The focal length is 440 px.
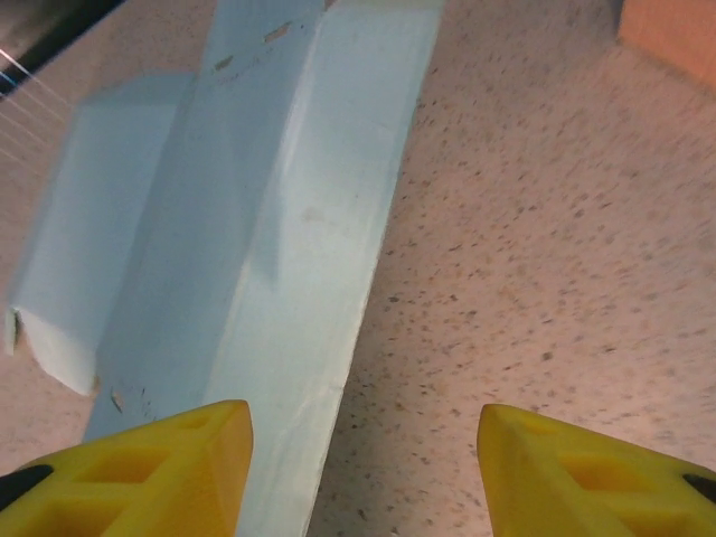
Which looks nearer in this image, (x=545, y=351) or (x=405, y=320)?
(x=545, y=351)

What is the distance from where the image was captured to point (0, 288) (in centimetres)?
32.1

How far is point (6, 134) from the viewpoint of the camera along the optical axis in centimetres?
41.0

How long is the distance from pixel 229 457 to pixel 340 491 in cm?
12.7

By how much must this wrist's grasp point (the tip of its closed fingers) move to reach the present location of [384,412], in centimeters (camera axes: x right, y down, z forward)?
(1.1, 3.2, 10.5)

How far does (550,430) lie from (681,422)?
0.13m

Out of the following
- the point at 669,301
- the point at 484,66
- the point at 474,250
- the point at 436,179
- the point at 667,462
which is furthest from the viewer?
the point at 484,66

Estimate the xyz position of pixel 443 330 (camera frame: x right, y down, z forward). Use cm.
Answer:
(4.0, 2.9, 20.5)

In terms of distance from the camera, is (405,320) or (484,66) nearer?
(405,320)

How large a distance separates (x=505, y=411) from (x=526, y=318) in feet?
0.40

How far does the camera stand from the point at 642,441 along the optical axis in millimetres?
164

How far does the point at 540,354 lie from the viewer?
7.36 inches

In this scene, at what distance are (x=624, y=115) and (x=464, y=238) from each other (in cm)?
10.3

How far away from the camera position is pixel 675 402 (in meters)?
0.17

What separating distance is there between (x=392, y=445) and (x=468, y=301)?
0.07 metres

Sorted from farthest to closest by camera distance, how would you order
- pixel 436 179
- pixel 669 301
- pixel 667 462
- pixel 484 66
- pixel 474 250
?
pixel 484 66 > pixel 436 179 > pixel 474 250 > pixel 669 301 > pixel 667 462

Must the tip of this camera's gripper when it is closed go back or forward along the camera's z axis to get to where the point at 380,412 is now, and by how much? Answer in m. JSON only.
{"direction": "forward", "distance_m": 0.106}

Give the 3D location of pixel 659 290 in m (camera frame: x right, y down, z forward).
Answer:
(0.128, 0.009, 0.182)

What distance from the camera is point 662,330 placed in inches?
6.93

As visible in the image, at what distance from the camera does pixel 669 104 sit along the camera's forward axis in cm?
21.4

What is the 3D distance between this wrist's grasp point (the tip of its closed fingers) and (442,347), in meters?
0.12

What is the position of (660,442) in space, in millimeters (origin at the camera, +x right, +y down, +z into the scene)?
(114, 66, 162)

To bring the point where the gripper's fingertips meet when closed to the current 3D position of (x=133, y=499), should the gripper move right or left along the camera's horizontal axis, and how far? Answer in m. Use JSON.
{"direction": "left", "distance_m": 0.031}

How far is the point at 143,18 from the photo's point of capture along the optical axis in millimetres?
415

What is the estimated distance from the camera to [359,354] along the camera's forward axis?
213 mm

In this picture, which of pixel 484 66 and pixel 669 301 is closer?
pixel 669 301

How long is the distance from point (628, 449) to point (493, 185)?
17.5cm
